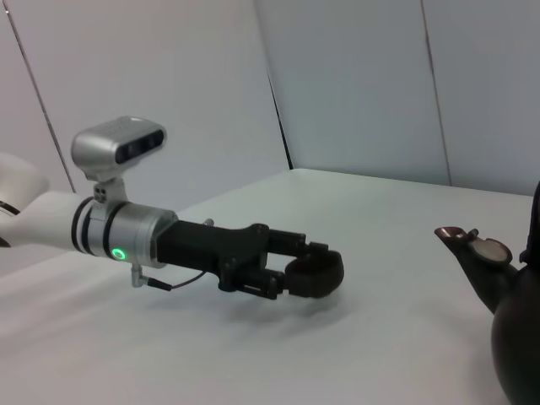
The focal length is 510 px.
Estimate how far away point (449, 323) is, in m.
0.39
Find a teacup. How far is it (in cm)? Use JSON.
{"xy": [314, 272], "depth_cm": 43.1}
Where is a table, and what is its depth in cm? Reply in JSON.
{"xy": [253, 353], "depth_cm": 41.4}
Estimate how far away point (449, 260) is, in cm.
49.3
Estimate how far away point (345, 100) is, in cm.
83.3
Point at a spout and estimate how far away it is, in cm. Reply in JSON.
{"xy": [467, 245], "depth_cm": 32.5}
